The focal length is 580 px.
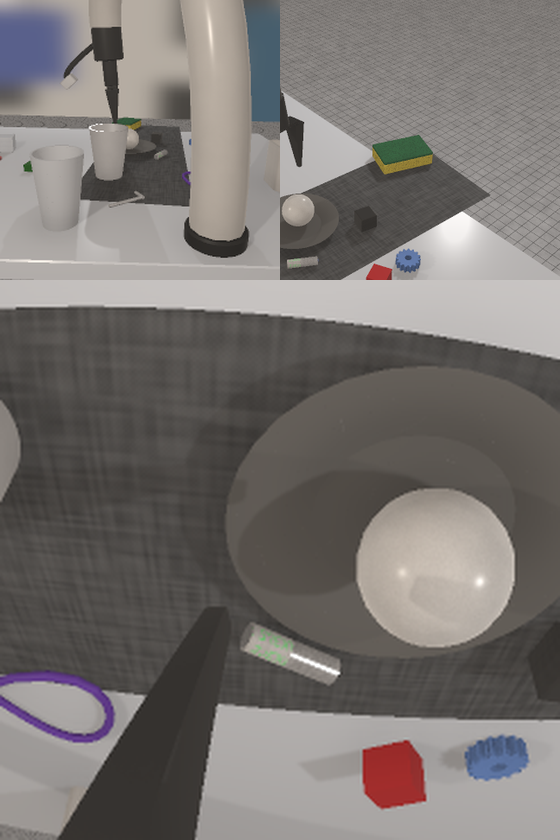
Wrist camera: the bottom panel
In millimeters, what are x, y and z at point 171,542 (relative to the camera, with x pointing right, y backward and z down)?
(-47, -246, -8)

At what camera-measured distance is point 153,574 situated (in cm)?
26.0

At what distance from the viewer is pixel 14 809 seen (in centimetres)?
52.4

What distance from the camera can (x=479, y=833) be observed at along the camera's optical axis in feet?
1.56

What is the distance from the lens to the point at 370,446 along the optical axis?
20.0 cm

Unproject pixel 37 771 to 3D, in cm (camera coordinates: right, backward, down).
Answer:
(-21.0, -43.9, 17.5)

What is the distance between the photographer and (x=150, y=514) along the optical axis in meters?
0.24

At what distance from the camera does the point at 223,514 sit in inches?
9.18

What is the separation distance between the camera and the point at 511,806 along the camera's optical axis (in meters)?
0.43

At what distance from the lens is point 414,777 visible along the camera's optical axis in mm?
335

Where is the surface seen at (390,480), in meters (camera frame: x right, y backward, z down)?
(0.041, -0.209, -0.030)

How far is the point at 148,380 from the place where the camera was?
19.4 centimetres
